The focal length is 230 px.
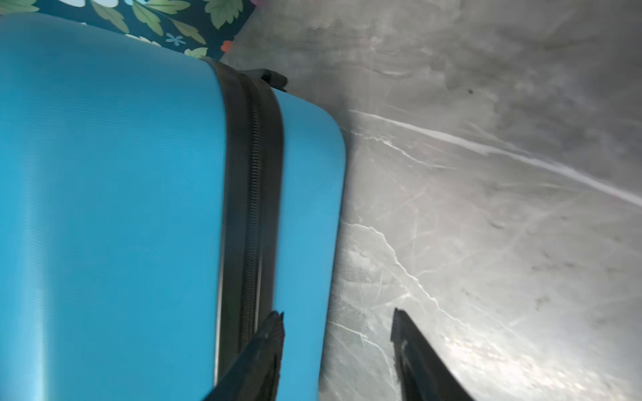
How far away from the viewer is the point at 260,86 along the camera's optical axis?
154 mm

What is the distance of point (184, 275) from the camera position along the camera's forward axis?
0.13 m

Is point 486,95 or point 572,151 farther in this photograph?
point 486,95

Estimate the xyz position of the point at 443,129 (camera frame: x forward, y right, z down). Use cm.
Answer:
(16.2, 7.7, -4.3)

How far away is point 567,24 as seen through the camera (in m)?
0.12

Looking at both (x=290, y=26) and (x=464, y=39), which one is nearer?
(x=464, y=39)

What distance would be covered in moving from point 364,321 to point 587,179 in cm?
19.5

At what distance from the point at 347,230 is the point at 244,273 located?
0.362 feet

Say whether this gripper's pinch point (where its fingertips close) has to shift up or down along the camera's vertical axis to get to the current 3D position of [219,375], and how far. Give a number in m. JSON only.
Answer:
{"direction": "down", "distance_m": 0.063}

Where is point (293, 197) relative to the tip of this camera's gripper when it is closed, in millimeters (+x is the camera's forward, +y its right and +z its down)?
(71, -29, -48)

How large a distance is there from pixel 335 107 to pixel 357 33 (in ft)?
0.20

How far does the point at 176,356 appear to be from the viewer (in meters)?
0.14

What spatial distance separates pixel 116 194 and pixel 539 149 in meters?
0.23

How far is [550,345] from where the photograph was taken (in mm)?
132

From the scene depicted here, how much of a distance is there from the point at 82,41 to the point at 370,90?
178 mm

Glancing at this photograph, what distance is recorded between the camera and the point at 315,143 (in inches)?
6.76

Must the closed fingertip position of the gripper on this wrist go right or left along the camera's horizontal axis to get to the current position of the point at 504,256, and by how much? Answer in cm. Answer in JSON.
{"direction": "right", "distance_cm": 10.8}

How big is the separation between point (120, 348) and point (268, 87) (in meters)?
0.17

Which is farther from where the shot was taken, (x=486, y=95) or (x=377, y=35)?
(x=377, y=35)

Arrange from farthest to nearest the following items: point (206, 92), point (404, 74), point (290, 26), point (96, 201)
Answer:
point (290, 26), point (404, 74), point (206, 92), point (96, 201)

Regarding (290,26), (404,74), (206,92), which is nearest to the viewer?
(206,92)

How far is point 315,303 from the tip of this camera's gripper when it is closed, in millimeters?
123

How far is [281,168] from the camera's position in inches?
6.08

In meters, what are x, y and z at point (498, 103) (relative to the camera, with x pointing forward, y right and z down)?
(0.139, 0.100, -0.052)

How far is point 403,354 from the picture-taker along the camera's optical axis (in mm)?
81

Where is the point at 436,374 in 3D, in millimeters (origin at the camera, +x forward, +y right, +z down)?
(63, 28, 47)

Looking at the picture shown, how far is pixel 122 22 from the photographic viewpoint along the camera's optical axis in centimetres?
32.7
